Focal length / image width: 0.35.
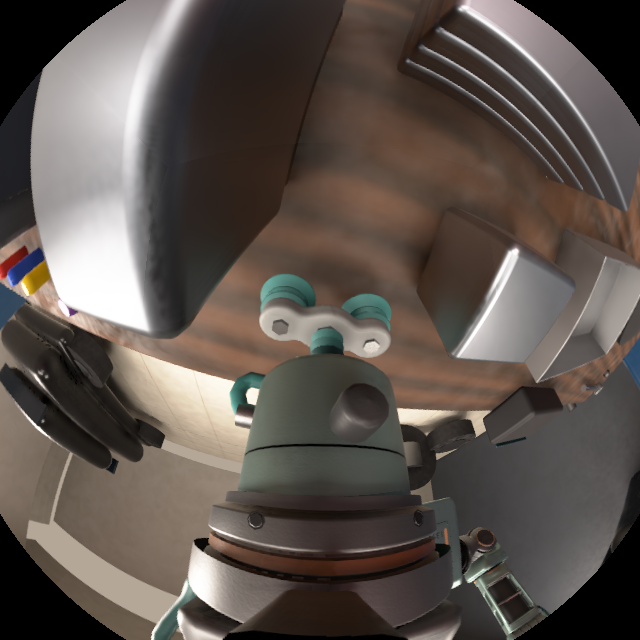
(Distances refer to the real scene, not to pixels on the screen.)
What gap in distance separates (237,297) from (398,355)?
0.14 meters

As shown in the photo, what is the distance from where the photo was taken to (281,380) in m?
0.07

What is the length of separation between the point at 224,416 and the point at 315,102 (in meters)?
2.67

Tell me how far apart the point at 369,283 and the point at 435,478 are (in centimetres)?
497.4

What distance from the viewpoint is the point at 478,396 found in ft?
0.80

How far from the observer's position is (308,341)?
0.12 meters

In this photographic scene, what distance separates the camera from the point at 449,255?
0.10 metres

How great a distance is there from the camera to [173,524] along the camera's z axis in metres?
2.92

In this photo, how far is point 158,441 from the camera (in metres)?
2.41

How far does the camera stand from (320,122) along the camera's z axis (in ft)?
0.28

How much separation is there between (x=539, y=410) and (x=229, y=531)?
0.39 metres

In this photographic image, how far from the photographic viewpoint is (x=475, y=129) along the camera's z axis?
7.3cm

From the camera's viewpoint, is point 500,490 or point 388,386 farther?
point 500,490

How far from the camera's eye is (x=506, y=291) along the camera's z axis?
70mm

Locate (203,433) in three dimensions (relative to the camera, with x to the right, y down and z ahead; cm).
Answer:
(-172.0, 167.5, 273.0)

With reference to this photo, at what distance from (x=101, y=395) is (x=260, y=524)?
9.485 feet

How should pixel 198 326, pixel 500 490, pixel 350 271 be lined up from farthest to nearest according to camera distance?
pixel 500 490 → pixel 198 326 → pixel 350 271

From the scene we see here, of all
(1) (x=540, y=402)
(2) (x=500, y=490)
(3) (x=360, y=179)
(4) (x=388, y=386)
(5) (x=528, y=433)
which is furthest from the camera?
(2) (x=500, y=490)

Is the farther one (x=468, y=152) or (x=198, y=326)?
(x=198, y=326)

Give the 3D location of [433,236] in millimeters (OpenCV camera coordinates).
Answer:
(70, -52, 121)

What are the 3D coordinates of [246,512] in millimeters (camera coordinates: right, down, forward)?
(-14, 37, 31)

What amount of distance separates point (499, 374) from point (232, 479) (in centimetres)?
626.6

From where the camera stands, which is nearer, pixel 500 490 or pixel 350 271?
pixel 350 271
